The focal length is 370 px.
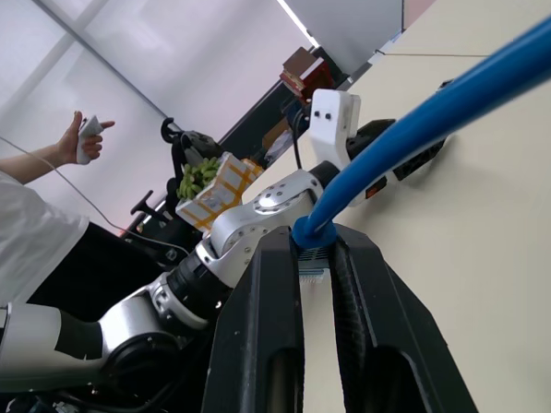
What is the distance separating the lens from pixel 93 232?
36.13 inches

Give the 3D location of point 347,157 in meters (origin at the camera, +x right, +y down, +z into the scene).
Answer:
(0.066, -0.045, 0.333)

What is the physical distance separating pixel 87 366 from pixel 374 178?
32.6cm

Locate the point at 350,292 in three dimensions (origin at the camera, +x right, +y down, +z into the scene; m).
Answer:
(0.014, 0.016, 0.070)

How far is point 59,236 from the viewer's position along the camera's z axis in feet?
2.89

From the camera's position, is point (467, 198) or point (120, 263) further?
point (120, 263)

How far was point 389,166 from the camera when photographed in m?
0.06

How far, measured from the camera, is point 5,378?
0.892 ft

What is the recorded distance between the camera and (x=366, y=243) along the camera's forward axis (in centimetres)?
8.2

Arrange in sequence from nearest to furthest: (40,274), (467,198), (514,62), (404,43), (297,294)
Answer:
(514,62) < (297,294) < (467,198) < (404,43) < (40,274)

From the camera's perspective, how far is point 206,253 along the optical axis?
0.31 metres

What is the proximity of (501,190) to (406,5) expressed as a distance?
2.801 ft

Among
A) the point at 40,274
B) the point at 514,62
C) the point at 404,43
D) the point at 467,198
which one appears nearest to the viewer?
the point at 514,62

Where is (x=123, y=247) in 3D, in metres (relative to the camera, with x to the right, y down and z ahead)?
(-0.397, 0.107, 0.944)

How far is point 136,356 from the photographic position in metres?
0.31

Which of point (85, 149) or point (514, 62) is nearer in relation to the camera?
point (514, 62)

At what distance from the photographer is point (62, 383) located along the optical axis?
0.30 meters

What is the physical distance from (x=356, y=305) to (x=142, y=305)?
0.31 meters

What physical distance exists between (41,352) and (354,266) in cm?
30.6

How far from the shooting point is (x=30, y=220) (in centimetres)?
86.3

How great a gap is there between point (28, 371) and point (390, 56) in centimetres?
65.6

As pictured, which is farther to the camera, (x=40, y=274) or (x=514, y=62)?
(x=40, y=274)

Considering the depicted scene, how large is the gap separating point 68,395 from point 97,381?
0.03 meters
